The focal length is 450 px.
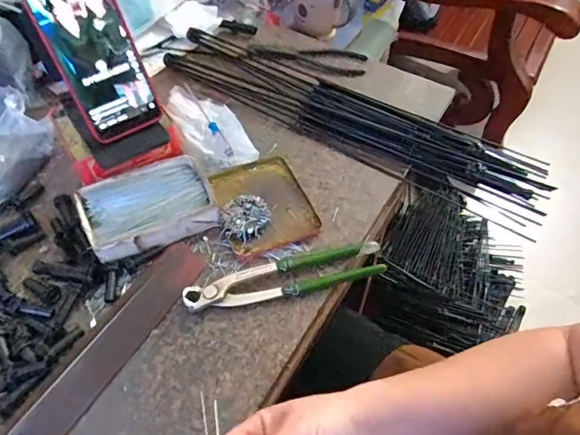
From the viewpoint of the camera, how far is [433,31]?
5.321ft

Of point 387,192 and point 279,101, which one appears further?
point 279,101

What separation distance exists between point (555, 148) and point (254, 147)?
166.4 centimetres

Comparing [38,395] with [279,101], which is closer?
[38,395]

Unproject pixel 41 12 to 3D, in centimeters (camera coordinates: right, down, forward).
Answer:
(-22.6, -18.7, 41.8)

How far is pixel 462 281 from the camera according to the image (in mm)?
1212

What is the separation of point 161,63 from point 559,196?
173.6cm

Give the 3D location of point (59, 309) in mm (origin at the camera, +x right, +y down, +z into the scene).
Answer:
(-218, 87, 434)

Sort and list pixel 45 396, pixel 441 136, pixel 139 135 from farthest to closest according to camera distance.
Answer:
1. pixel 441 136
2. pixel 139 135
3. pixel 45 396

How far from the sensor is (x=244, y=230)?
1.601ft

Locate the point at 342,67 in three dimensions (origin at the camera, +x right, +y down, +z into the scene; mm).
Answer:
(77, -220, 664)

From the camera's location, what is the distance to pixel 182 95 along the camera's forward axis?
0.567 m

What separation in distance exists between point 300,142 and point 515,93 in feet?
4.113

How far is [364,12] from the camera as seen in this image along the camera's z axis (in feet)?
3.503

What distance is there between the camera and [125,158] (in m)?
0.506

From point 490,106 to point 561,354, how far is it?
1.418 metres

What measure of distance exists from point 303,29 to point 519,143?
1.261m

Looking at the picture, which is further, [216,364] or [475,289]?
[475,289]

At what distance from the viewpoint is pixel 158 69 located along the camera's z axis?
0.661 meters

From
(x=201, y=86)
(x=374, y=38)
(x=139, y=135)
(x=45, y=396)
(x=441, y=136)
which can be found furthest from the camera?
(x=374, y=38)

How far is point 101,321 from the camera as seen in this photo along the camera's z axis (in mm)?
424

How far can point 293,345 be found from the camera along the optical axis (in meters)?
0.422

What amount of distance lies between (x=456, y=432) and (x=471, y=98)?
1407 millimetres
